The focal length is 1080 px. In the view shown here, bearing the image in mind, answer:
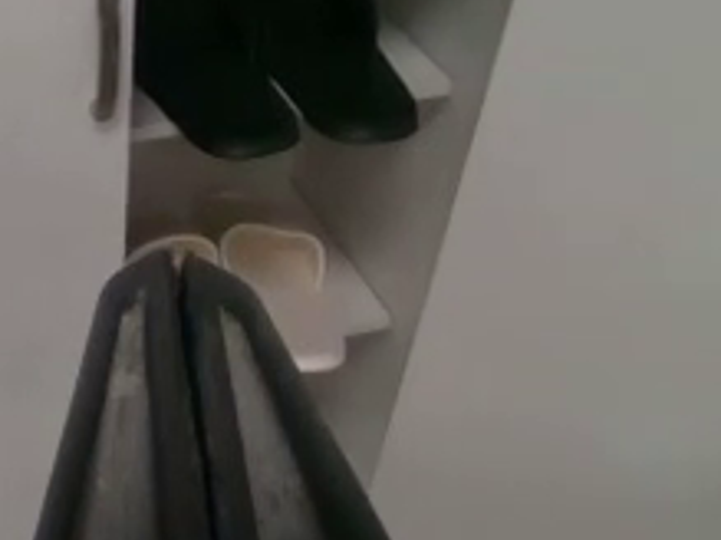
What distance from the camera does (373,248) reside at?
85.5cm

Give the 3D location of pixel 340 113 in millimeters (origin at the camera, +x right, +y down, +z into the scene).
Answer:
(-15, -91, 657)

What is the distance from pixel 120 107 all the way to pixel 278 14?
21.6 centimetres

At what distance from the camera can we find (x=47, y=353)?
612mm

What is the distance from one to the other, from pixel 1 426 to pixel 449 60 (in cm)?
36.2

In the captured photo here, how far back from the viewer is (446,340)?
0.765 meters

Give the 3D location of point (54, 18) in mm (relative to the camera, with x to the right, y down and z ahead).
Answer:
(-139, -116, 482)

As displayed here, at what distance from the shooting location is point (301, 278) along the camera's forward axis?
84.6cm

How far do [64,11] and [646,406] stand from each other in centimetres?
44.7

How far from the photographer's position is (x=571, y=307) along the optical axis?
71.9 cm

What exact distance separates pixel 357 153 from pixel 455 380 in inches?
7.39

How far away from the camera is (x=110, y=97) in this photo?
0.516 metres

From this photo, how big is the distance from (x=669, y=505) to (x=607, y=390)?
95 mm

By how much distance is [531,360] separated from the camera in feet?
2.468

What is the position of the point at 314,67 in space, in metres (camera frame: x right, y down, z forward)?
(-0.032, -0.125, 0.691)

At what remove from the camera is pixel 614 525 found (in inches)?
31.41

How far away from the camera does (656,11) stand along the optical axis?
2.002 ft
